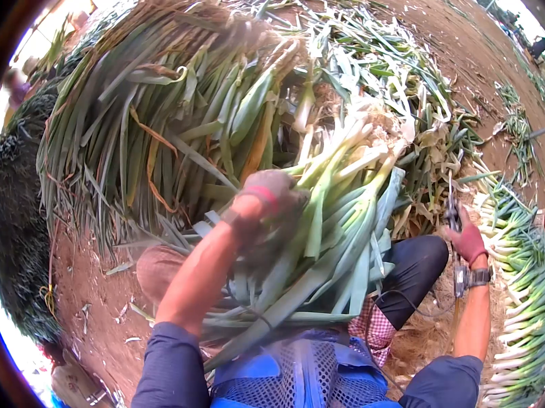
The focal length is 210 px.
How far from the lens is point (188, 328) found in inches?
9.31

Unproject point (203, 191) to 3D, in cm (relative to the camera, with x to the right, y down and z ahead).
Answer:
(-17.4, -3.2, 50.5)

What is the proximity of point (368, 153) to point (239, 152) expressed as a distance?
1.088 feet

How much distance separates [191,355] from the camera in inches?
8.06

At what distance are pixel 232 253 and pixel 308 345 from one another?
175 millimetres

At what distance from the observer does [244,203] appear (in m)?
0.315

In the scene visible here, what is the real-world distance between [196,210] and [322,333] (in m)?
0.414

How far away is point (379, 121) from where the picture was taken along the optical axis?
52.6cm

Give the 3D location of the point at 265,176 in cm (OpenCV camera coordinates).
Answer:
(-1.2, -4.9, 36.2)

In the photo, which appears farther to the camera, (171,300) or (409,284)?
(409,284)

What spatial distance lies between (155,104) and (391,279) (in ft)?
2.365

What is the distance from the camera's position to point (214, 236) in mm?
297

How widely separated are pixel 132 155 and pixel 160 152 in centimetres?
7.3

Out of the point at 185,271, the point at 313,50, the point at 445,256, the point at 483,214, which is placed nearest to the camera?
the point at 185,271

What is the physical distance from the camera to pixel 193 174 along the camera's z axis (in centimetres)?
49.5

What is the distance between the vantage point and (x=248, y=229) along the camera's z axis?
316mm

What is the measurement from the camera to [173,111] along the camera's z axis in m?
0.443

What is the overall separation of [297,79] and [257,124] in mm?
258

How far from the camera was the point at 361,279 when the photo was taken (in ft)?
1.254

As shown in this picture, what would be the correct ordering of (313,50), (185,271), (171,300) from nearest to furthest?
(171,300) → (185,271) → (313,50)

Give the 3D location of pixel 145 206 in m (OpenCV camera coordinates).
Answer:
(-0.323, 0.006, 0.456)

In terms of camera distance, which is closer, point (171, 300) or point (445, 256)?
point (171, 300)

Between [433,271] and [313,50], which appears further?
[313,50]
